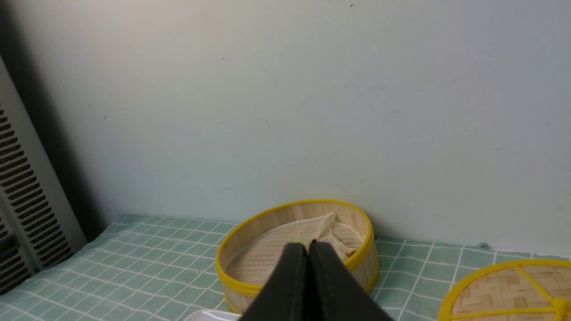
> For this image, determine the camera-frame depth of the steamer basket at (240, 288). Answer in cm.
That's 57.6 cm.
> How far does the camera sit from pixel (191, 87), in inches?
Its depth is about 32.2 in.
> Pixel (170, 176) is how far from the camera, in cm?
Around 97.0 cm.
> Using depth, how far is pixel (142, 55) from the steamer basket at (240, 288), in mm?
About 542 mm, straight-line.
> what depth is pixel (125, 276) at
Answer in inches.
It's 31.9 in away.
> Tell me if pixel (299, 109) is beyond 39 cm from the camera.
yes
